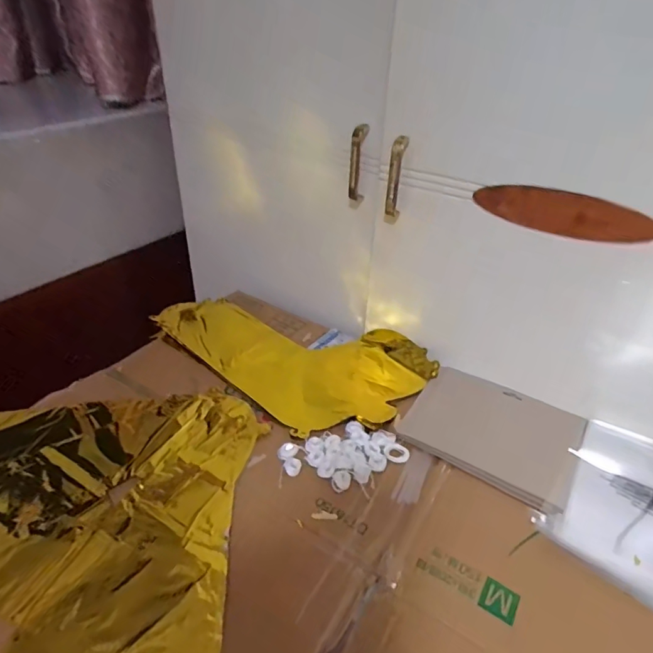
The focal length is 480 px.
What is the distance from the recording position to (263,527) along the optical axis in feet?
1.640

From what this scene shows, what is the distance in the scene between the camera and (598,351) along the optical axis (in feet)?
2.057

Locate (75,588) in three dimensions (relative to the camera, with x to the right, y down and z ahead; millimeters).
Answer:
(-235, 245, 448)

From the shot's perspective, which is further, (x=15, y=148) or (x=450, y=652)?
(x=15, y=148)

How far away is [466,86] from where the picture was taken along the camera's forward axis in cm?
64.6

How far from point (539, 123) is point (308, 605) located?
2.181 feet

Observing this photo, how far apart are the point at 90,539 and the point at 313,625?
239 mm

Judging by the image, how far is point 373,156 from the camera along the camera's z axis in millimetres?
654

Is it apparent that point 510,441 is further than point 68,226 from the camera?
No

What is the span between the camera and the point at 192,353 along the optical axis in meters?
0.744

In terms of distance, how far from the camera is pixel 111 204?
1.221 metres

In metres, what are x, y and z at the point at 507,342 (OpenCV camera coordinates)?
(0.258, 0.023, 0.681)

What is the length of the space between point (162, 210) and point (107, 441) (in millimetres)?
990

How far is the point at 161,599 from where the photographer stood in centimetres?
43.7

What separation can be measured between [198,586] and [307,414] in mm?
246

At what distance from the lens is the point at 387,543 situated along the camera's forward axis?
49.7cm

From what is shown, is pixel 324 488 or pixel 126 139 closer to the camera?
pixel 324 488

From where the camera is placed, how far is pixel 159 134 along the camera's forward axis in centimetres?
125.1

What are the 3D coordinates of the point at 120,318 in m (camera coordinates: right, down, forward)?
(-0.456, -0.017, 1.058)

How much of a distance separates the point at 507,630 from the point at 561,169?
22.88 inches

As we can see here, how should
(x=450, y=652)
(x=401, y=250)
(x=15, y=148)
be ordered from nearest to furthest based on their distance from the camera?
(x=450, y=652), (x=401, y=250), (x=15, y=148)

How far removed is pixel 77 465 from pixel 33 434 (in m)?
0.094

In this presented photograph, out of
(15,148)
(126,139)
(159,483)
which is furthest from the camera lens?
(126,139)
